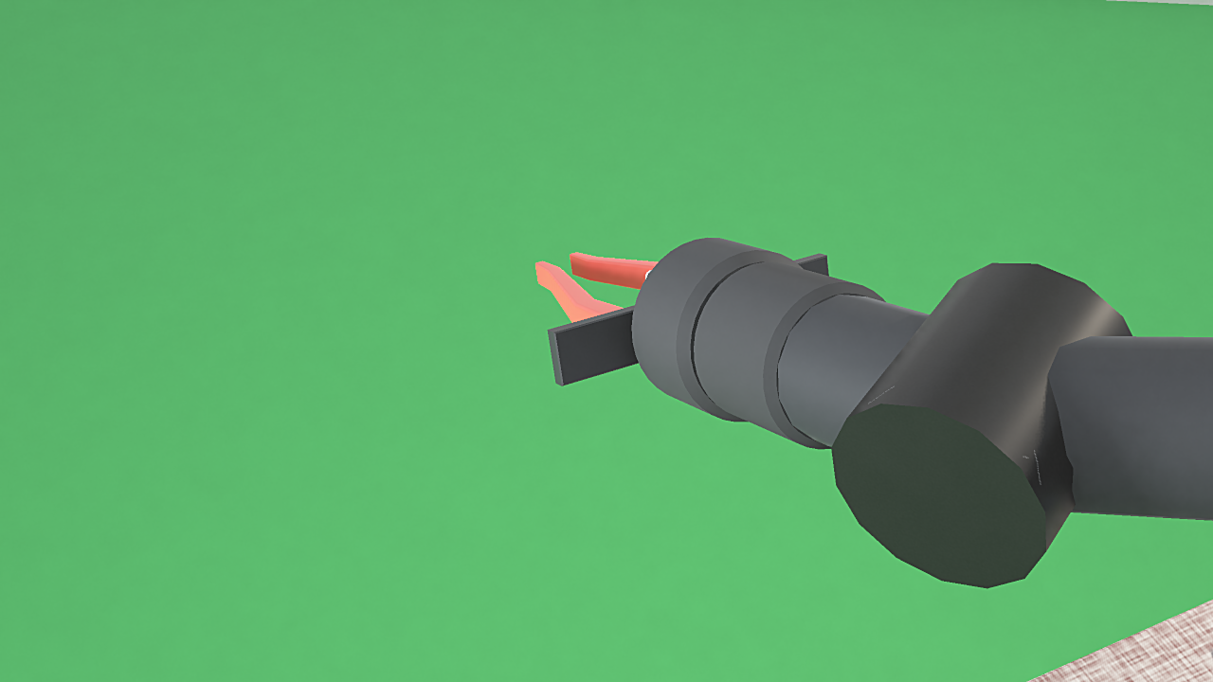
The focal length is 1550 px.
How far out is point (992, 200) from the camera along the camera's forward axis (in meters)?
2.782

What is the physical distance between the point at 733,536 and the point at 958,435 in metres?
1.855

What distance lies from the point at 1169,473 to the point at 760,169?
2.489 meters

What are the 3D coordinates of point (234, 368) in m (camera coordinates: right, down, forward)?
(-0.594, 0.045, 2.482)

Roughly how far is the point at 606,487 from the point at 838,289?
5.988 ft

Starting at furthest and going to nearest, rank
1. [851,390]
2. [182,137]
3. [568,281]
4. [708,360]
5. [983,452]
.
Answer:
[182,137], [568,281], [708,360], [851,390], [983,452]

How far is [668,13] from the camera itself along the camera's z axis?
323.8 centimetres

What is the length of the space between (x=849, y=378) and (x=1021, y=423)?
6.7cm

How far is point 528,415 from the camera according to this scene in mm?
2404

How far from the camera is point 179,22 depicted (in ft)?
10.580

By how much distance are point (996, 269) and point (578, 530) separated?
5.996 ft

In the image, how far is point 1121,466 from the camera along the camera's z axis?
397 mm

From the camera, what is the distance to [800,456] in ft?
7.676

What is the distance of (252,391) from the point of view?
8.022 feet

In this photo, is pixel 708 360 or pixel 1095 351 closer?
pixel 1095 351

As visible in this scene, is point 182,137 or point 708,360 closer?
point 708,360

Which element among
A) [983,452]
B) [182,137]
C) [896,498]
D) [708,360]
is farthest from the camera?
[182,137]

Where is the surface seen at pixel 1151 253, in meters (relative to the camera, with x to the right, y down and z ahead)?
(0.939, -0.151, 2.674)

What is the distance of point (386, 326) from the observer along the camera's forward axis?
2.552 meters

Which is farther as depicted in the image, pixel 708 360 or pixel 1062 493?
pixel 708 360

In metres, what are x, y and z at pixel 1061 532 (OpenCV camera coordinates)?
(0.654, 0.275, 2.230)

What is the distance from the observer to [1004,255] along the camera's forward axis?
2673mm

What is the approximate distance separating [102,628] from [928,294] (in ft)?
4.590
